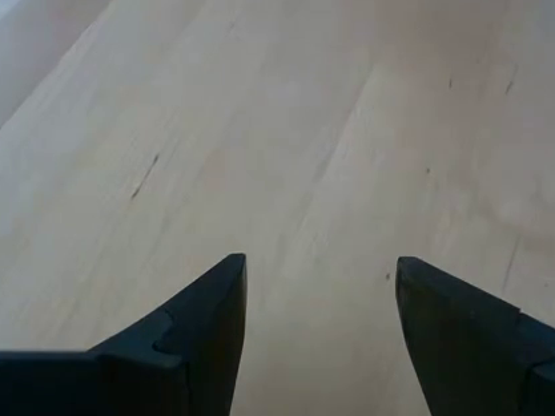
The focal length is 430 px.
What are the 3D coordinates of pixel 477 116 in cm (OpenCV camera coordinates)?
(8.3, -3.8, 18.0)

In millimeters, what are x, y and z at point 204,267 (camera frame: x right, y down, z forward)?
(-27, 22, 157)

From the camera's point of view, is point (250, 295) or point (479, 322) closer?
point (479, 322)

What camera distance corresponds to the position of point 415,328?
93 mm

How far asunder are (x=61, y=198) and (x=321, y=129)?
10.9 centimetres

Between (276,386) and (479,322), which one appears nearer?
(479,322)

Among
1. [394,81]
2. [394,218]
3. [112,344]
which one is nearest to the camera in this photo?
[112,344]

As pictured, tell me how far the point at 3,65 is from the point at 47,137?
0.054 m

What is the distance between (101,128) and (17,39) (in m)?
0.078

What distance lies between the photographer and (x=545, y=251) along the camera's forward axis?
154 millimetres

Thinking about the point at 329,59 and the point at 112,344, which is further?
the point at 329,59

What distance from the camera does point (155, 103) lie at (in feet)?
0.624

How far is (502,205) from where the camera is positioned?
16.2 centimetres

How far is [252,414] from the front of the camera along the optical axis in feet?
0.445

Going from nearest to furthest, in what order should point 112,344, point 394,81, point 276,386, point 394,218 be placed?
1. point 112,344
2. point 276,386
3. point 394,218
4. point 394,81

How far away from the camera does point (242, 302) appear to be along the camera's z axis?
94 millimetres

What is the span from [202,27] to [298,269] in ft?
0.429

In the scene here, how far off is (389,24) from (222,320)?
0.178 meters

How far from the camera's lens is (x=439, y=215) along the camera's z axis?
0.161 metres

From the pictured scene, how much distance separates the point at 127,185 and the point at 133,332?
11.8 centimetres

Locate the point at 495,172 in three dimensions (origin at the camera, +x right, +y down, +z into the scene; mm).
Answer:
(85, -14, 168)

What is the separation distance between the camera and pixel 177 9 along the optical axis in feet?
0.706

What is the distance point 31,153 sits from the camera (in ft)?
0.597
